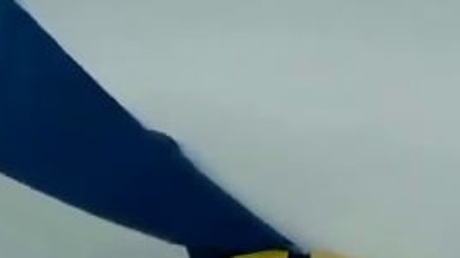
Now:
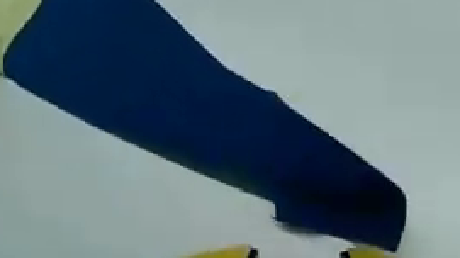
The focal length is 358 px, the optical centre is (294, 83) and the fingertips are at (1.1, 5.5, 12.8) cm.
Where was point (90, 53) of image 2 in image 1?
[25, 122]
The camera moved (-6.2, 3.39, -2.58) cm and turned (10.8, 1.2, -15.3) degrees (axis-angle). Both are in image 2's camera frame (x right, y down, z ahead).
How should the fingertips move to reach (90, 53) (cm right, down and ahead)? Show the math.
Same point in image 1: (25, 122)
Lens distortion: too large to triangulate
Depth by eye ~ 22.7 cm
Right of the camera ~ -14.7 cm
Down from the camera ~ -2.2 cm
From the fingertips = (right, down, depth) - fingertips = (-14.7, -2.2, 22.7) - (1.1, 5.5, 12.8) = (-15.8, -7.7, 9.9) cm
Between the fingers? no
